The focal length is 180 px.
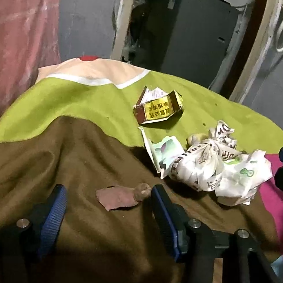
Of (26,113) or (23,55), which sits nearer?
(26,113)

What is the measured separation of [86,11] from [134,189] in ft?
1.933

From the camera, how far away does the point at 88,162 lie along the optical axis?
0.131 m

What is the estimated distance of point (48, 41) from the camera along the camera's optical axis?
0.314 metres

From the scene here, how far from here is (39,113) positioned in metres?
0.129

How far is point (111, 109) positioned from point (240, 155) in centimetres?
14.3

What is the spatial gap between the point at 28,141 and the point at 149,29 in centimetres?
134.2

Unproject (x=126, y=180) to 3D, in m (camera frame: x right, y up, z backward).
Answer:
(-0.011, -0.030, -0.135)

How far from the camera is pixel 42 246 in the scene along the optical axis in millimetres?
59

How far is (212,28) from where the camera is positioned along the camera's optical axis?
0.927m

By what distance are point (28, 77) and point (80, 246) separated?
0.262 m

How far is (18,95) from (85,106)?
0.433 ft

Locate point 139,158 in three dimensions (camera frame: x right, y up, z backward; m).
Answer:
(-0.001, -0.015, -0.160)

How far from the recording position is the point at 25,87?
22.5cm

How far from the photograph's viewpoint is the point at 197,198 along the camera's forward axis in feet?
0.472

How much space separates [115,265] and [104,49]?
644 millimetres

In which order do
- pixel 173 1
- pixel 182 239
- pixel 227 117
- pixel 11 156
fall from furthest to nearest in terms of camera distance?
1. pixel 173 1
2. pixel 227 117
3. pixel 11 156
4. pixel 182 239

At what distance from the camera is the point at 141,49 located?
4.293 ft

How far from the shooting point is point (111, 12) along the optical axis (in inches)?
18.92

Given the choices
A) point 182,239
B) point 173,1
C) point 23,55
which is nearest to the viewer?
point 182,239

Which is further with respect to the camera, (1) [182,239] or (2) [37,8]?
(2) [37,8]

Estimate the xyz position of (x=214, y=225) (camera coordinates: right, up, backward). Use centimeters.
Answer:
(6.4, -6.8, -12.8)
